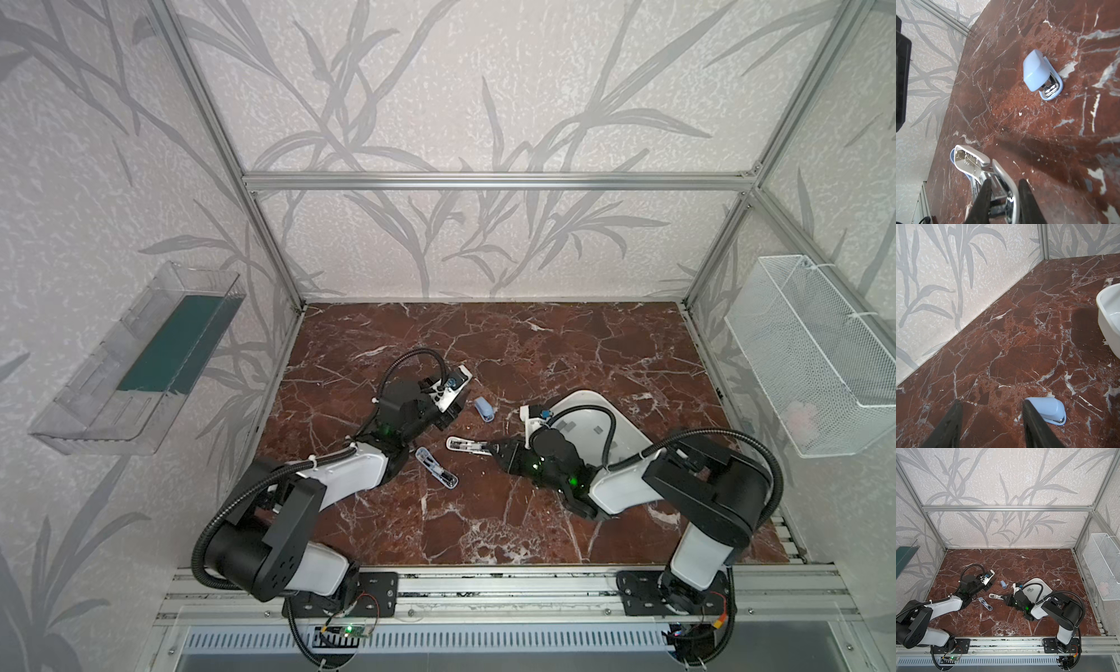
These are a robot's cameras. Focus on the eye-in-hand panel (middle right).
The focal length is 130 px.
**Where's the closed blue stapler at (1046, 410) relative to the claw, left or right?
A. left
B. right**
B. right

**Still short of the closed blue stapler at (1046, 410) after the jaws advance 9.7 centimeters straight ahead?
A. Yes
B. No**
B. No

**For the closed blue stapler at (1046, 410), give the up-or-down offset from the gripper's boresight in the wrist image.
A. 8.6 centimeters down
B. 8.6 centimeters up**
A. 8.6 centimeters down

